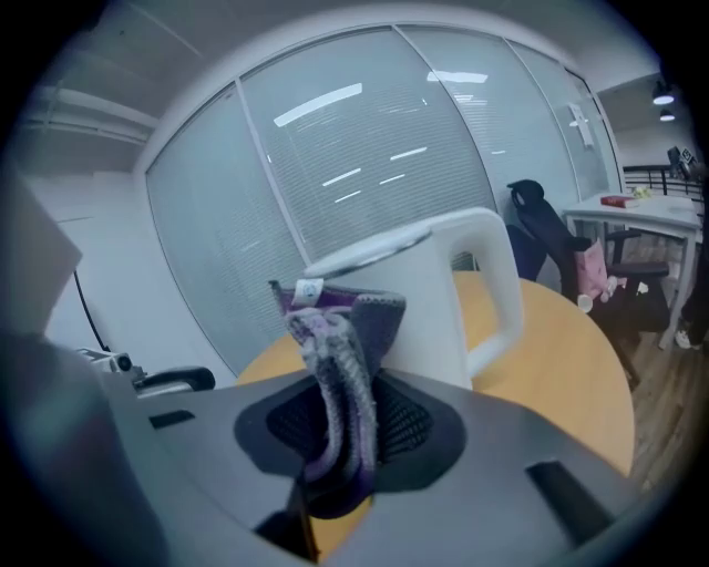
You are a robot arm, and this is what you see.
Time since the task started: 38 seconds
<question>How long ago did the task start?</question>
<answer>The task started 38 seconds ago.</answer>
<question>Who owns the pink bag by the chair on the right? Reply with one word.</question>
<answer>Unknown</answer>
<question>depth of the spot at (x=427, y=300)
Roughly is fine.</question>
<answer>approximately 12 cm</answer>
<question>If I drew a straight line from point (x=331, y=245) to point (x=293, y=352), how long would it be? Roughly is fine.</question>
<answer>approximately 53 cm</answer>
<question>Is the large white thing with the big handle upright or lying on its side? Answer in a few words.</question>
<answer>Roughly upright, slightly tilted</answer>
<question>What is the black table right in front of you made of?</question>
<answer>The table is light wood-coloured, not black.</answer>
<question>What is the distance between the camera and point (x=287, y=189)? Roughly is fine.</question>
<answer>approximately 75 cm</answer>
